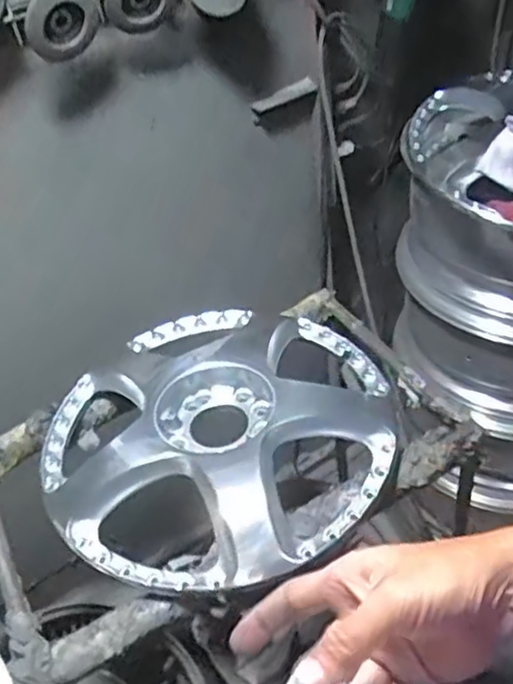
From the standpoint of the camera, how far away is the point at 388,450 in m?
0.743

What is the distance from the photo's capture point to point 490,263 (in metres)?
0.955

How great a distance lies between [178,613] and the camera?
2.178ft

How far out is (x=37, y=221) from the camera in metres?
0.974

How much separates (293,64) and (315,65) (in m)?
0.037

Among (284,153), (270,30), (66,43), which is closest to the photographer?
(66,43)

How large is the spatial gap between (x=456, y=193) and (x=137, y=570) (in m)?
0.603

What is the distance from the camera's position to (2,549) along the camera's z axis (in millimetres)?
742

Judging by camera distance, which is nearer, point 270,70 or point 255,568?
point 255,568

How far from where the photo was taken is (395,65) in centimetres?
109.3

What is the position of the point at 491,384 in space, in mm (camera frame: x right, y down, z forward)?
(392, 70, 1083)

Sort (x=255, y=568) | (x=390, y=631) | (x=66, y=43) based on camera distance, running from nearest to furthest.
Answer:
(x=390, y=631), (x=255, y=568), (x=66, y=43)

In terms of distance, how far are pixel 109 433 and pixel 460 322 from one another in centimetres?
57.0

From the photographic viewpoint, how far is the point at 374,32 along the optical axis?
1.039m

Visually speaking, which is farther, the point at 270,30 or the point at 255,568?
the point at 270,30

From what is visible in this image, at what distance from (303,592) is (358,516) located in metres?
0.296

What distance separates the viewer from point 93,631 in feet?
2.161

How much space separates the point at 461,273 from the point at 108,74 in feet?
1.893

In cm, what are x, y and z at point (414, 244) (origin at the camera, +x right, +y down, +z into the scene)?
(25.7, -15.7, 106.0)

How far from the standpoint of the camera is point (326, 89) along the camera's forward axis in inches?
41.21

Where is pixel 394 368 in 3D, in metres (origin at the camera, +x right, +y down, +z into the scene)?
(0.185, 0.035, 0.878)

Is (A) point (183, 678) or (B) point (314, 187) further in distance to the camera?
(B) point (314, 187)

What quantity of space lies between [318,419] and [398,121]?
0.667 m
